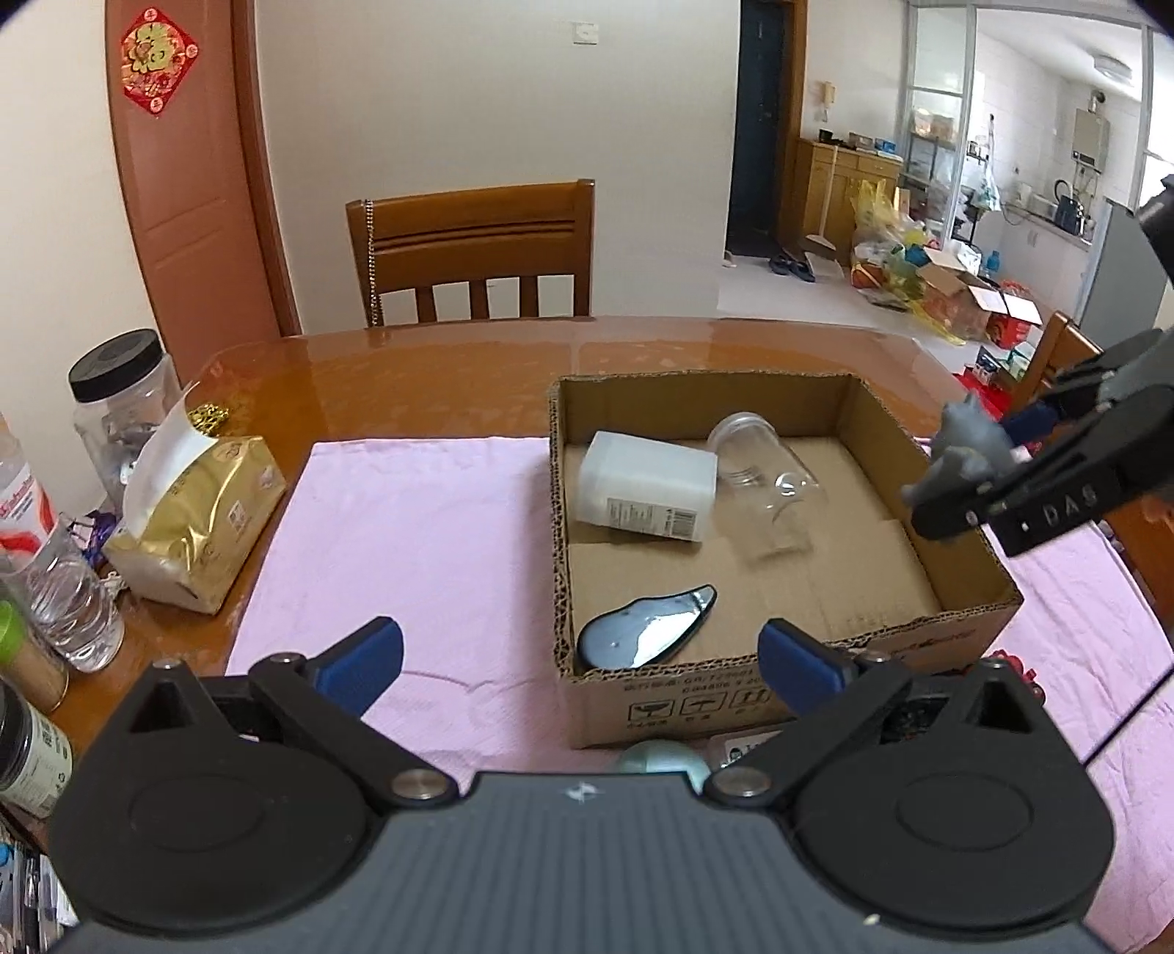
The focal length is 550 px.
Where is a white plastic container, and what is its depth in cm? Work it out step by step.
Position in the image: (646, 487)
Edges: (576, 474), (714, 499)
Apparent span = sqrt((714 - 576)^2 + (499 - 474)^2) = 140 px
Real span ≈ 8.4 cm
Distance from the camera = focal length * real span / apparent span = 550 * 8.4 / 140 = 33.0 cm
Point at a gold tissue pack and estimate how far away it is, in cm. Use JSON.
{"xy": [191, 513], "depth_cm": 29.8}
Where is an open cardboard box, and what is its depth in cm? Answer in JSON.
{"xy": [976, 580], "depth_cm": 25.7}
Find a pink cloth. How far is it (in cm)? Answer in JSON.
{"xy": [412, 528], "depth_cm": 36.9}
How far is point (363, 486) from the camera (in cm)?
40.0
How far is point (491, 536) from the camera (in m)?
0.36
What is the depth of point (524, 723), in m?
0.26
